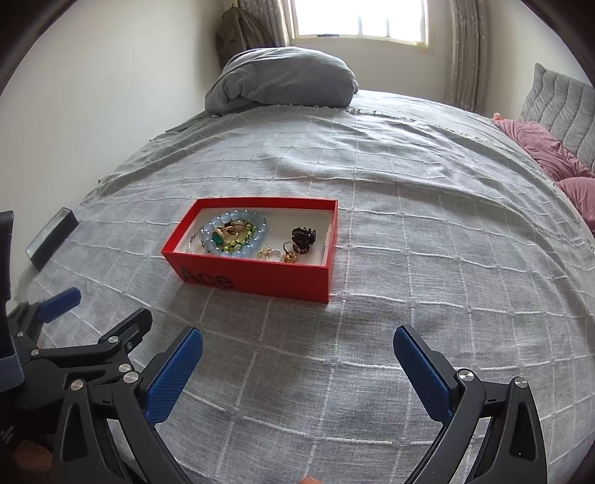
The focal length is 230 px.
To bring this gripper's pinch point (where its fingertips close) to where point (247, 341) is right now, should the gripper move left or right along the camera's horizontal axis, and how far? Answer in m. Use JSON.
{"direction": "left", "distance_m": 0.050}

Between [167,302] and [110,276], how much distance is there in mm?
149

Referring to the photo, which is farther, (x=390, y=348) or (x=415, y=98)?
(x=415, y=98)

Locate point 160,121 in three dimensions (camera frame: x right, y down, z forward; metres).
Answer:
(-1.021, -1.034, 1.226)

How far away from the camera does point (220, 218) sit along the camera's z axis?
9.41 inches

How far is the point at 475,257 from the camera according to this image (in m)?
0.242

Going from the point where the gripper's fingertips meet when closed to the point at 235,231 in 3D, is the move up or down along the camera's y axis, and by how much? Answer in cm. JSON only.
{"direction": "up", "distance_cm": 7.0}

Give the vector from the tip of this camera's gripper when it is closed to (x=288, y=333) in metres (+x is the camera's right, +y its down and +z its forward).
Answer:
(-0.011, 0.031, 0.080)

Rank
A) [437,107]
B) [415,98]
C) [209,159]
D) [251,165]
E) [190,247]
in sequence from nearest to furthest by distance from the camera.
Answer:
[190,247], [251,165], [209,159], [437,107], [415,98]

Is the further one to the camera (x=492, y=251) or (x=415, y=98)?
(x=415, y=98)

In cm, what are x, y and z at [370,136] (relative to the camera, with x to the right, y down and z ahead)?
(18.0, -31.5, 49.6)

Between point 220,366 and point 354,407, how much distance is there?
0.126 metres

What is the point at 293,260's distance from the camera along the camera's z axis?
216 millimetres

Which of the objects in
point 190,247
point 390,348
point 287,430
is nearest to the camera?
point 287,430

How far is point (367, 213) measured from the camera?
0.307 meters

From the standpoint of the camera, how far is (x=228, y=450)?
5.43 inches

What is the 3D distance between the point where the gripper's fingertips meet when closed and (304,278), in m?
0.071

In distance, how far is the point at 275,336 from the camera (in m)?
0.208

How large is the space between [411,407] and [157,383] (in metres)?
0.189

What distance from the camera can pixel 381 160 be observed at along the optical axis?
40.7cm

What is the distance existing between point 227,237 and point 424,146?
1.774 feet

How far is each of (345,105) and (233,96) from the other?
427 millimetres

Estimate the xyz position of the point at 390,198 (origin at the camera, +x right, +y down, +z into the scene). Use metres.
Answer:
(0.140, -0.096, 0.323)

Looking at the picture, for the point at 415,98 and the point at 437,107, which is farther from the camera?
the point at 415,98

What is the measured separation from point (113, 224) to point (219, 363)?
1.302 ft

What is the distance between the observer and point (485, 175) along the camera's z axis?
373mm

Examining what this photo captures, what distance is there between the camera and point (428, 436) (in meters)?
0.128
